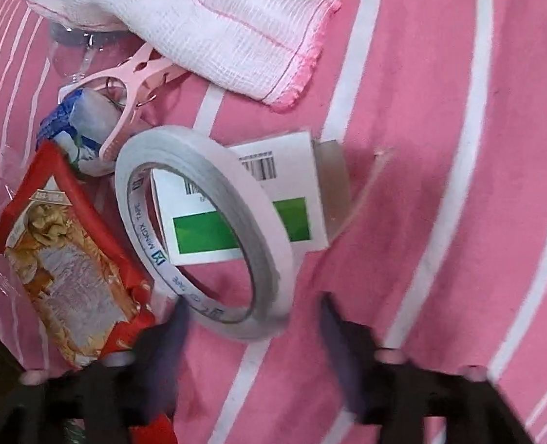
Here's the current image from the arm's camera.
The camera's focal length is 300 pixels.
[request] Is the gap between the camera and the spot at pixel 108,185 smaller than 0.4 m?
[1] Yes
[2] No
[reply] 1
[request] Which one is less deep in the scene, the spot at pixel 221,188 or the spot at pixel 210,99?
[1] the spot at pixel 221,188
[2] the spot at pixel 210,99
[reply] 1
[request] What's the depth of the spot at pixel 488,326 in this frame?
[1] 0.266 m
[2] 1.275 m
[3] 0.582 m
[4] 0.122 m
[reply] 4
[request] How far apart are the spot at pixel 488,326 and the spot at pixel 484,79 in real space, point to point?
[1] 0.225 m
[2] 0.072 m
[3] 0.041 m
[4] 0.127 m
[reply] 4
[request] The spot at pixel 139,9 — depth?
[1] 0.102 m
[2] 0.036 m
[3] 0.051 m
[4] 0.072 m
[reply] 1
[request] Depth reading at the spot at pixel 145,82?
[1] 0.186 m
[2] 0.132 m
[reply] 2
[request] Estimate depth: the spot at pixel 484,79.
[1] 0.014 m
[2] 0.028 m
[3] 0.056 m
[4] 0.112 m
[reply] 4
